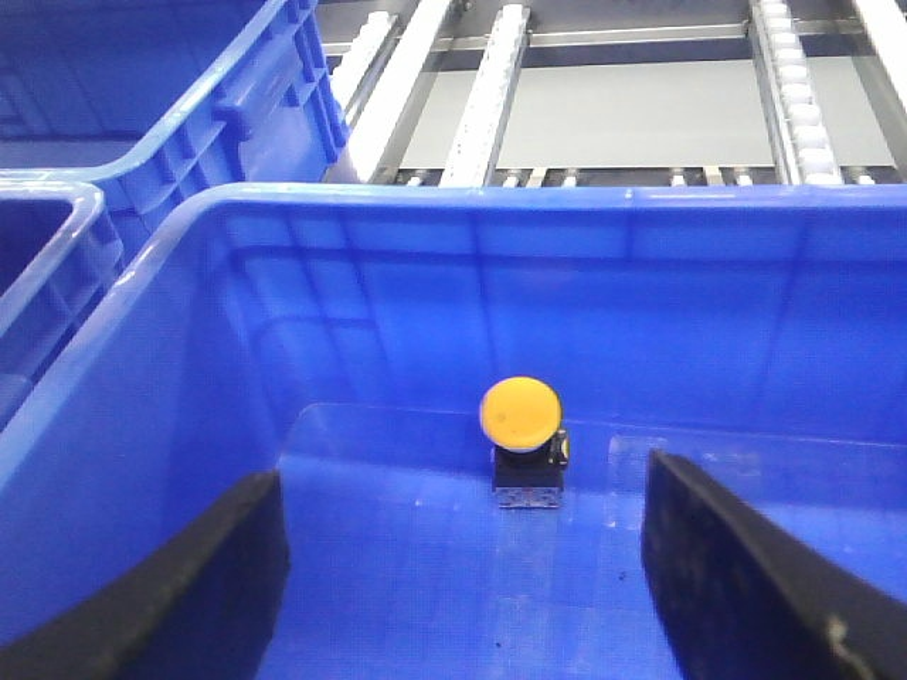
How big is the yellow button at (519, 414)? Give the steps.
Physical size ~ 3.8 cm
Edges: (481, 414), (561, 414)
Size in pixels = 561 - 481 = 80 px
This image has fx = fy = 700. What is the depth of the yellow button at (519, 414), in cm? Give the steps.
Distance from the camera = focal length * physical size / size in pixels = 700 * 3.8 / 80 = 33.2 cm
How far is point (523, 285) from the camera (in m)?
0.337
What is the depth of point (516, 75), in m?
0.819
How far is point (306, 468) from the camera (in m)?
0.415
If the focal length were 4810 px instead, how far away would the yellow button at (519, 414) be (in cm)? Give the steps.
Distance from the camera = focal length * physical size / size in pixels = 4810 * 3.8 / 80 = 228.5 cm
